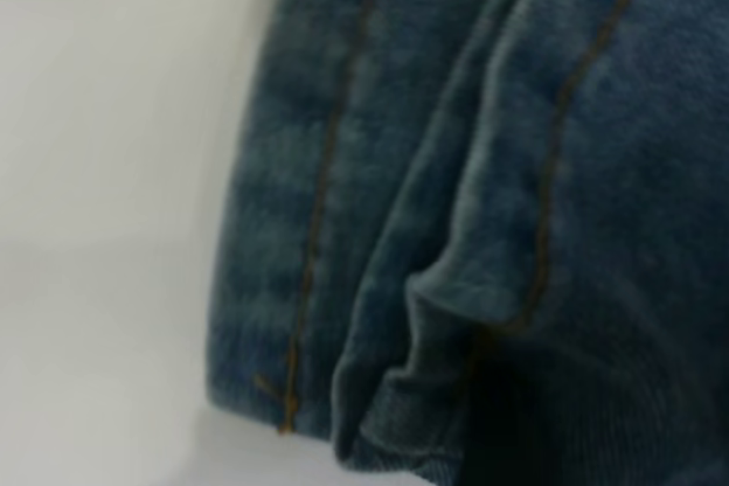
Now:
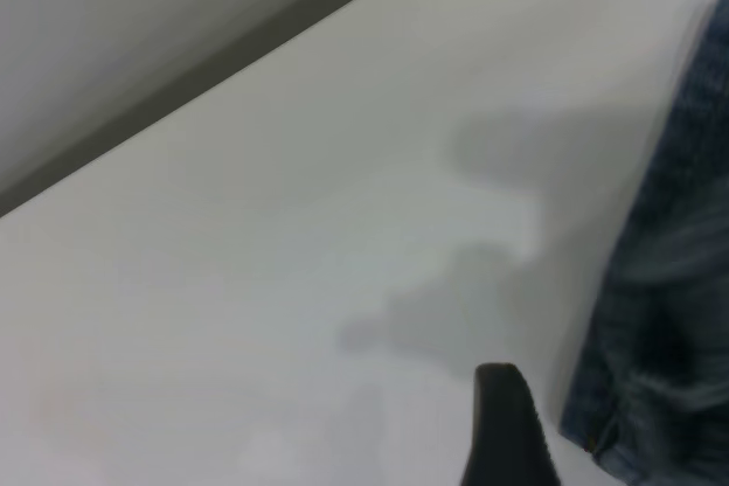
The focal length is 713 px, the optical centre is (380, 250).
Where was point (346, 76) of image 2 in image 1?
out of view
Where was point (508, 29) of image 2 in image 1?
out of view
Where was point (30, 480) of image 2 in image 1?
out of view
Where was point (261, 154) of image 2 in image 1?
out of view
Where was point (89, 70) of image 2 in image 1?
out of view
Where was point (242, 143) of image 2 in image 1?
out of view
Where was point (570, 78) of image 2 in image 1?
out of view
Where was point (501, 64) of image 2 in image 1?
out of view
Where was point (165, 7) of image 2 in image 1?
out of view
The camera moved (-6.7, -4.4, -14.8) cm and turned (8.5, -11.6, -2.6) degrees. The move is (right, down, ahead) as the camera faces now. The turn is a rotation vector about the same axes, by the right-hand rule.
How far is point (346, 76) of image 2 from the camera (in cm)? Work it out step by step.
In image 1: out of view, so can't triangulate
Depth ≈ 32.5 cm
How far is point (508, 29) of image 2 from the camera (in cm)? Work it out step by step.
In image 1: out of view, so can't triangulate
Depth ≈ 30.4 cm
